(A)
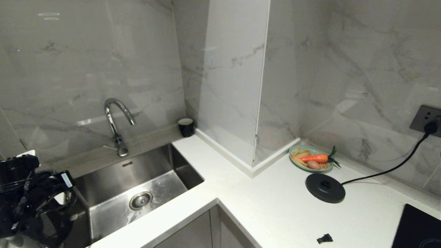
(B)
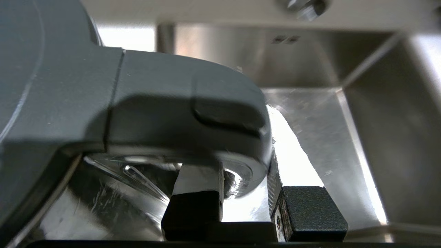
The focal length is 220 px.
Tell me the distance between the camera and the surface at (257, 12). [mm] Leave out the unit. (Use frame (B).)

364

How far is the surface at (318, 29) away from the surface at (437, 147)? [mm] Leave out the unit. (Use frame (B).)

297

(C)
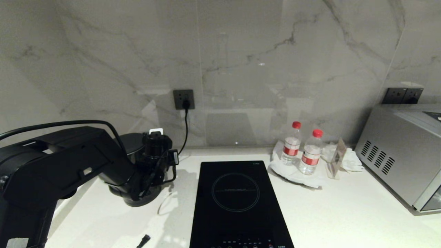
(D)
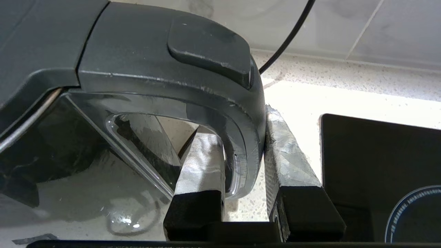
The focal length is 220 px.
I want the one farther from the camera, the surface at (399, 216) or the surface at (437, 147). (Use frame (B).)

surface at (399, 216)

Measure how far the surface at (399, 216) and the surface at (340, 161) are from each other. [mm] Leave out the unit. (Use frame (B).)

156

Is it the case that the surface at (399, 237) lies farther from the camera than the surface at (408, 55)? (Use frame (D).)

no

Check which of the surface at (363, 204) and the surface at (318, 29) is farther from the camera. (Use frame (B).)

surface at (363, 204)

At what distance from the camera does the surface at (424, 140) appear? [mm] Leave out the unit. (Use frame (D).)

289

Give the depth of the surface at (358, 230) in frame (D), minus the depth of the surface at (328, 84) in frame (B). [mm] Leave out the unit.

-338

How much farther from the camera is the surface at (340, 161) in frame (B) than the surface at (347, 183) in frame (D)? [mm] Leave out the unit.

269

